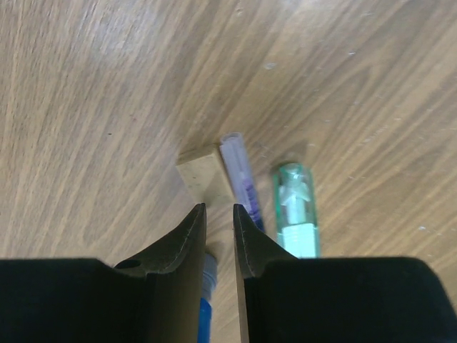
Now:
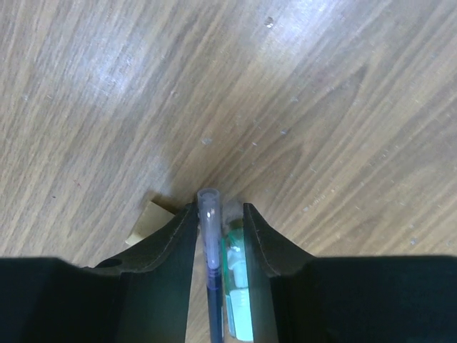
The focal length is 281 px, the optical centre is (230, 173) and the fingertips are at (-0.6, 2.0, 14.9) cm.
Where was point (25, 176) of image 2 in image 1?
[81, 112]
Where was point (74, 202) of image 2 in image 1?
[130, 139]
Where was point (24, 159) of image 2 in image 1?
[80, 93]
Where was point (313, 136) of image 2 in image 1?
[383, 56]
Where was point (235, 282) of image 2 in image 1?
[287, 219]
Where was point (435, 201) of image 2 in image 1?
out of view
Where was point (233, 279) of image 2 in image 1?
[286, 215]
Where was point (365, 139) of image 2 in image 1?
[439, 58]
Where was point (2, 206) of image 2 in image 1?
[59, 146]
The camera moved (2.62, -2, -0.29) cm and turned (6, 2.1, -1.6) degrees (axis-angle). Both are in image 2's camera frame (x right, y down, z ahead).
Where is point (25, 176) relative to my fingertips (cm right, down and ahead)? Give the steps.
Match in image 1: (81, 112)
Lens distortion: small
With the camera's turn undone = (81, 112) rotated by (-6, -2.1, 1.6) degrees = (72, 137)
Parallax in x = 72 − 25 = 47 px
Pixels from centre = 72 − 230 = -158 px
Depth = (focal length × move right − pixels from centre × move ahead) / parallax = (281 × 2.62 − (-158) × (-0.29)) / 47 = (736.22 − 45.82) / 47 = 690.4 / 47 = 14.7 cm
Right of the camera ≈ -10.9 cm
Down from the camera ≈ 0.2 cm
Offset = (right, down, depth) − fingertips = (-10.9, 0.2, 14.7) − (-0.6, 2.0, 14.9) = (-10.3, -1.8, -0.2) cm
Is that point where the fingertips would close? no
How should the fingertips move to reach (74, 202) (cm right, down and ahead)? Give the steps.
Match in image 1: (130, 139)
Lens distortion: small
With the camera's turn undone = (130, 139) rotated by (-6, -2.1, 1.6) degrees = (120, 165)
Parallax in x = 120 − 74 = 46 px
Pixels from centre = 120 − 230 = -110 px
Depth = (focal length × move right − pixels from centre × move ahead) / parallax = (281 × 2.62 − (-110) × (-0.29)) / 46 = (736.22 − 31.9) / 46 = 704.32 / 46 = 15.3 cm
Right of the camera = (x − centre x) × depth / focal length = (74 − 230) × 15.3 / 281 = -8.5 cm
Down from the camera = (y − centre y) × depth / focal length = (202 − 173) × 15.3 / 281 = 1.6 cm
Offset = (right, down, depth) − fingertips = (-8.5, 1.6, 15.3) − (-0.6, 2.0, 14.9) = (-7.9, -0.4, 0.4) cm
Is that point where the fingertips would close? no
